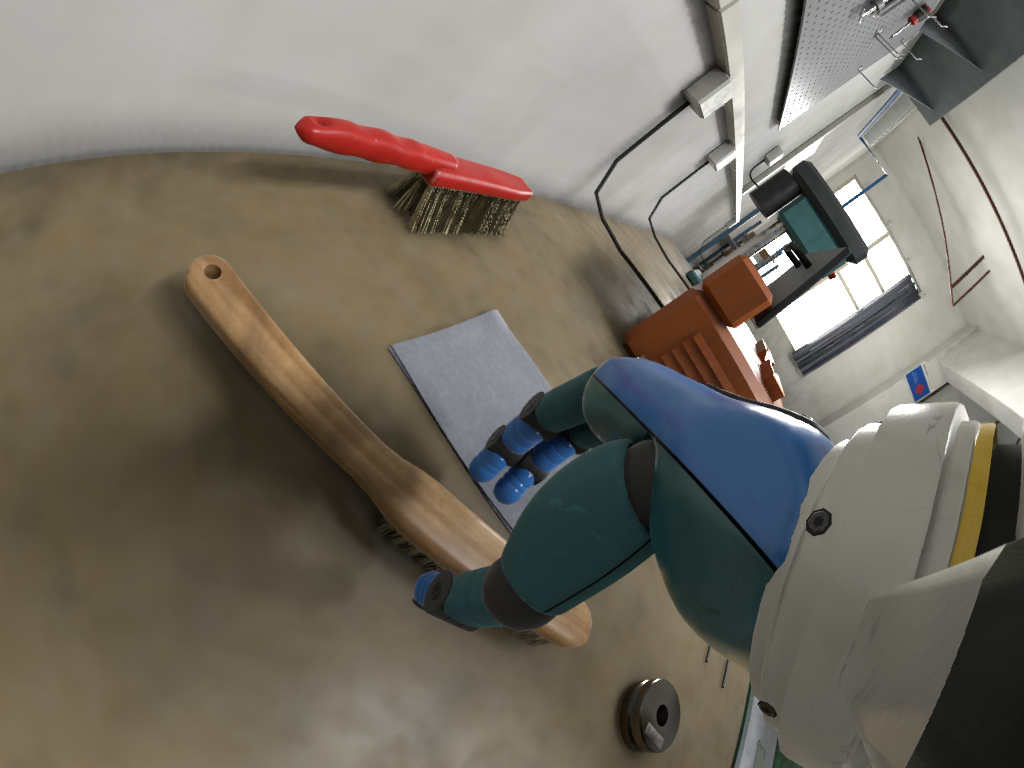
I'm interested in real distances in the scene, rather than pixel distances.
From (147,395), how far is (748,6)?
740 mm

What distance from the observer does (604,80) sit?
1.318 feet

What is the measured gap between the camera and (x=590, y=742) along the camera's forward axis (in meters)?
0.184

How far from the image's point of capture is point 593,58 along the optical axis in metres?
0.351

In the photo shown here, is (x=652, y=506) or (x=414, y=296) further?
(x=414, y=296)

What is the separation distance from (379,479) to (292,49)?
27.8cm

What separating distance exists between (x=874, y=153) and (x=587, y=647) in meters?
8.525

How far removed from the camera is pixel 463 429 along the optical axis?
251mm

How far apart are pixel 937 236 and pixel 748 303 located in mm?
8075

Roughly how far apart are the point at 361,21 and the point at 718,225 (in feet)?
8.995

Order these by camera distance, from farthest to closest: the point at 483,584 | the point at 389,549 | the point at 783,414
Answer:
the point at 389,549 → the point at 483,584 → the point at 783,414

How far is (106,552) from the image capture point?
8.8 cm

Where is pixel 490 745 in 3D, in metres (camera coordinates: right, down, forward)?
(-0.011, 0.182, 0.149)

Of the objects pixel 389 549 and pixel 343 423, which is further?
pixel 389 549

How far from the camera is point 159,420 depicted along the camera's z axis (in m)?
0.128

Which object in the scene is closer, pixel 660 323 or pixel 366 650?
pixel 366 650

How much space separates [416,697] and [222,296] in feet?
0.637

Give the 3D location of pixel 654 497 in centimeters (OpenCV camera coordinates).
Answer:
(2.7, 2.2, 7.4)

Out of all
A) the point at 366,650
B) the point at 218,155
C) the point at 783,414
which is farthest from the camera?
the point at 218,155

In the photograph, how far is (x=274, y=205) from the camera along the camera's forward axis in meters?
0.227

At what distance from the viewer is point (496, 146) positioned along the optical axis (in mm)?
437

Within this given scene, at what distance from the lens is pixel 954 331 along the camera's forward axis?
421.3cm

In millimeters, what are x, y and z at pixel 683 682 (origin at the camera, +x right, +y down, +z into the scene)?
(151, 262, 270)
